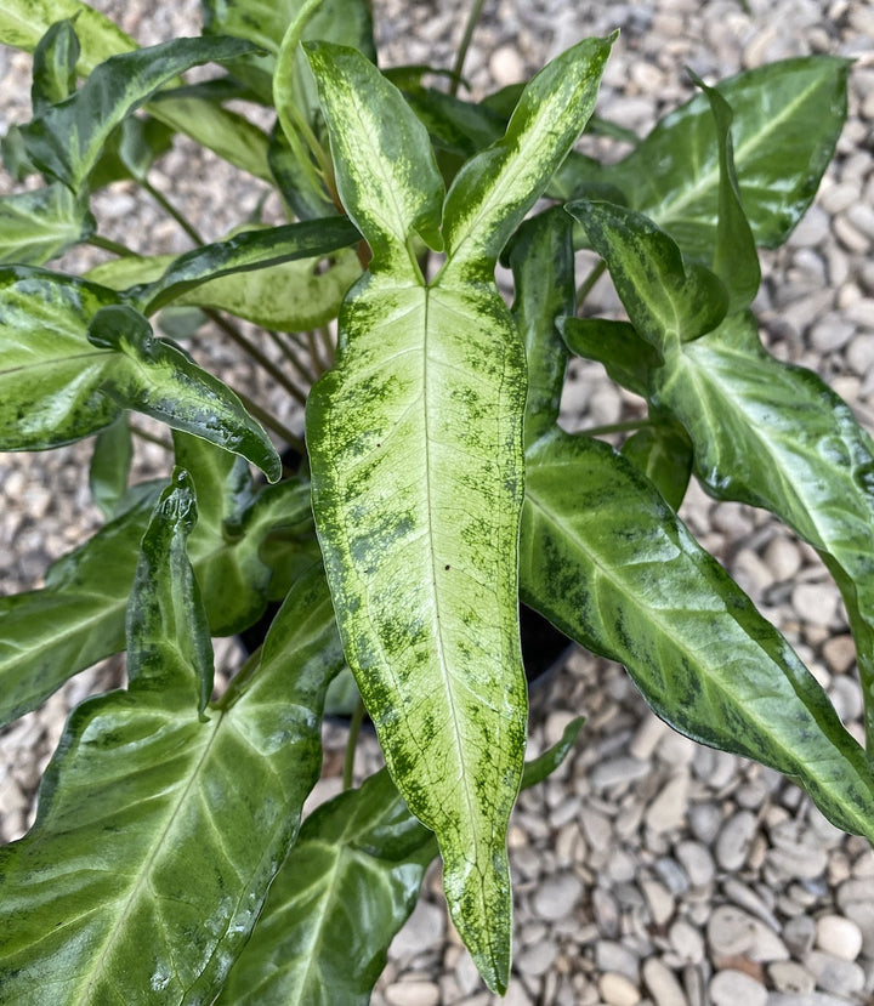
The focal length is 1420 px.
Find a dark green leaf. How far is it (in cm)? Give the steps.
Location: (341, 896)
Opposite edges: (243, 1005), (574, 721)
Apparent span = sqrt((574 - 243)**2 + (1005 - 721)**2) = 436 px
Real span ~ 9.6 cm
Depth = focal length * real span / apparent span = 1420 * 9.6 / 436 = 31.3 cm
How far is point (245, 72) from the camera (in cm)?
35.6
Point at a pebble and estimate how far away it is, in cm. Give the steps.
Location: (735, 840)
Opposite edges: (724, 869), (747, 811)
Apparent span = sqrt((747 - 724)**2 + (869 - 811)**2) = 62 px
Real span ~ 1.8 cm
Depth = focal length * real span / apparent span = 1420 * 1.8 / 62 = 41.2 cm
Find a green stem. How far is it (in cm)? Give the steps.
Location: (256, 354)
Opposite edges: (202, 308), (305, 401)
Apparent span = sqrt((305 - 202)**2 + (401 - 308)**2) = 139 px
Real span ~ 3.9 cm
Depth = focal length * real span / apparent span = 1420 * 3.9 / 139 = 39.8 cm
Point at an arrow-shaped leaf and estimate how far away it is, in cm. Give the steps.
Location: (438, 464)
Opposite edges: (358, 56), (489, 981)
Apparent span = sqrt((489 - 358)**2 + (981 - 56)**2) = 934 px
Real span ~ 16.9 cm
Depth = focal length * real span / apparent span = 1420 * 16.9 / 934 = 25.7 cm
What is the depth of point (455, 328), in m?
0.270
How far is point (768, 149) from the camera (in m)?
0.350
